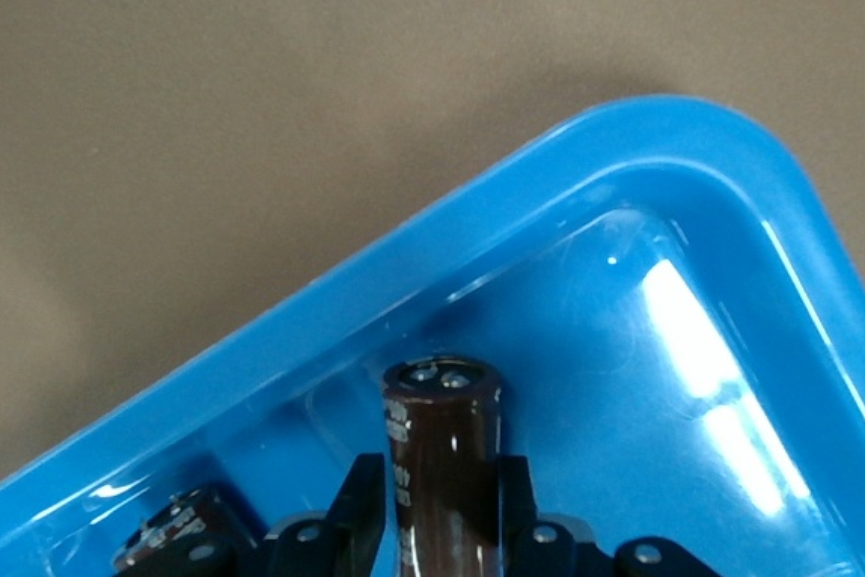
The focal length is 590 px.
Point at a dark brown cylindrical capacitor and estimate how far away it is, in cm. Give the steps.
Location: (439, 398)
Opposite edges: (395, 490), (498, 490)
Apparent size = 498 - 395 = 103 px
Real size ≈ 2.4 cm
Depth = focal length · real size / apparent size = 590 · 2.4 / 103 = 13.7 cm
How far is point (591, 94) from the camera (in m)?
0.144
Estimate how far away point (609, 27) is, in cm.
14.0
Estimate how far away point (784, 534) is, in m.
0.163
